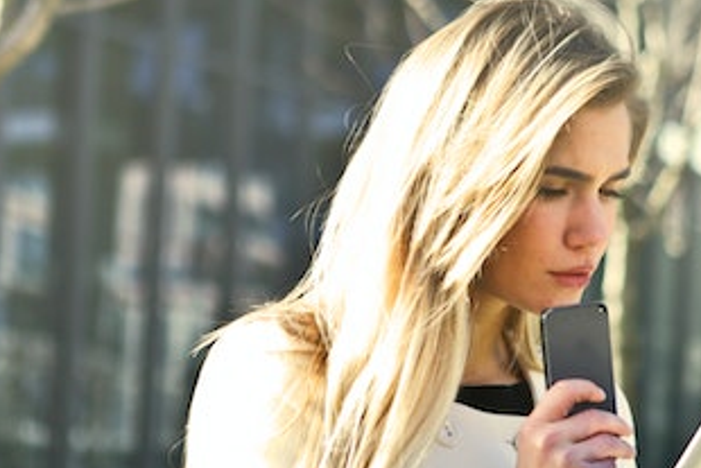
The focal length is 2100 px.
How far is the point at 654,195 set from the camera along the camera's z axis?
10118 mm

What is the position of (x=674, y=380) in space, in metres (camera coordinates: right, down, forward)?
(3.29, 1.49, 21.17)

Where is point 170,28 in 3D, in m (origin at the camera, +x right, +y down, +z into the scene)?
(-1.17, -1.34, 13.74)

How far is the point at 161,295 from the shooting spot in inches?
538

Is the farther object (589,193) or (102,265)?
(102,265)

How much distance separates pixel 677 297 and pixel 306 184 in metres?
7.37

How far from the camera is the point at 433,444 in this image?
271 cm

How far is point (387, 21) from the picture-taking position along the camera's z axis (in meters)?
15.2

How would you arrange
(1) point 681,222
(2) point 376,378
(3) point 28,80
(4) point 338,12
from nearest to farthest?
(2) point 376,378 < (3) point 28,80 < (4) point 338,12 < (1) point 681,222

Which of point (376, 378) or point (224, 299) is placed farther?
point (224, 299)

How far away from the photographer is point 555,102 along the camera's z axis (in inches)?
103

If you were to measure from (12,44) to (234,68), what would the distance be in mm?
8641

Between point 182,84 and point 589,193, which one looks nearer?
point 589,193

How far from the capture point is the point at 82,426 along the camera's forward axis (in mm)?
12968

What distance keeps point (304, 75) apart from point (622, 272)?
5.83 metres

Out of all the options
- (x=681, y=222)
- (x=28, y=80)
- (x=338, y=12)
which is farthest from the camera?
(x=681, y=222)

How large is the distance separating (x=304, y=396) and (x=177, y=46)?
11.4m

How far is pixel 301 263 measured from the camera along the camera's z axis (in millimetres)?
14998

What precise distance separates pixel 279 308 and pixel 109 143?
10.7m

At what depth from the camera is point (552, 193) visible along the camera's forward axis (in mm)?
2674

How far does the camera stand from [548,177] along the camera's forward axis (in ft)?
8.72

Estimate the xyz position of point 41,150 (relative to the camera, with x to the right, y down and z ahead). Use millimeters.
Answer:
(-1860, -504, 12729)

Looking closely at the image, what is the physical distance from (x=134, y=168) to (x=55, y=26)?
125cm
